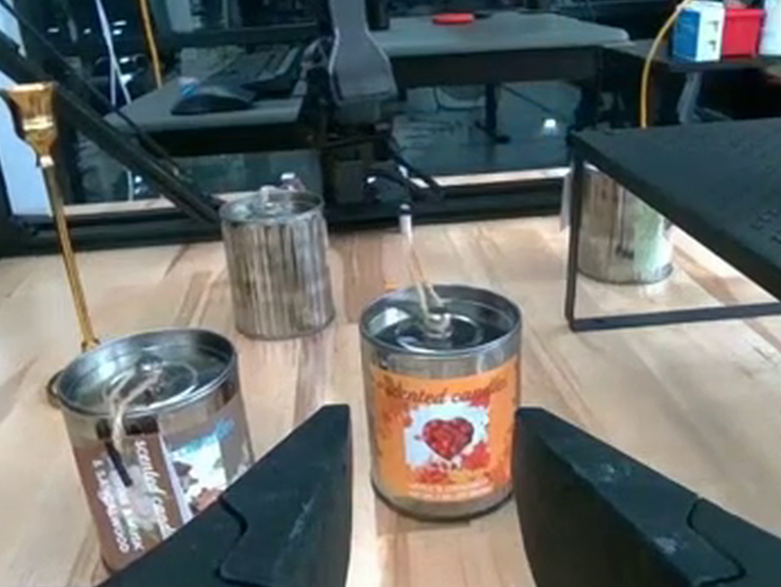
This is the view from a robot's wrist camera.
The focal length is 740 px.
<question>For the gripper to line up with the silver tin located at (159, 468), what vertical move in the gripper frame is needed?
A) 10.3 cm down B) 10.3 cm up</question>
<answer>A) 10.3 cm down</answer>
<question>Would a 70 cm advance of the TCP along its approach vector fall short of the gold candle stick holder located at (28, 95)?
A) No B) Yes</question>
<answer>A) No</answer>
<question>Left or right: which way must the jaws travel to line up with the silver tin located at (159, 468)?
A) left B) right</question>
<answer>A) left</answer>
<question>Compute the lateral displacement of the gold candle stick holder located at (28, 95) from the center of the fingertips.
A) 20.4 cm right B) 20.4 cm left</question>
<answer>B) 20.4 cm left</answer>
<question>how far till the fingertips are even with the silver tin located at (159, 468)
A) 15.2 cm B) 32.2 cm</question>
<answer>A) 15.2 cm</answer>
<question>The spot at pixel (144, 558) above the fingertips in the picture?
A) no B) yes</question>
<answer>A) no</answer>
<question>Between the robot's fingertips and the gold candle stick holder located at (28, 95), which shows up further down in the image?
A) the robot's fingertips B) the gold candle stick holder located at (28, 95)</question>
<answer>A) the robot's fingertips</answer>
